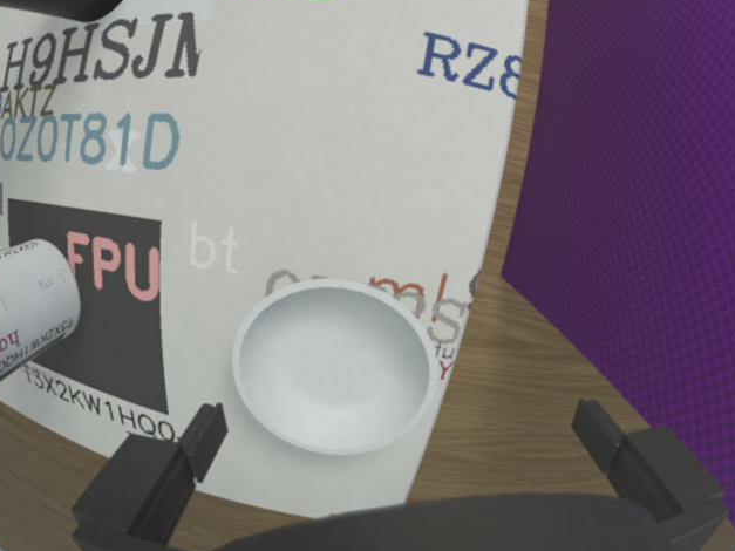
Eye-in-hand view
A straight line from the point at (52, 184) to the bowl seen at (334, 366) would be 16 cm long.
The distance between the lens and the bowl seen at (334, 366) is 15 cm.
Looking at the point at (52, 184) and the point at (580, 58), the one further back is the point at (580, 58).
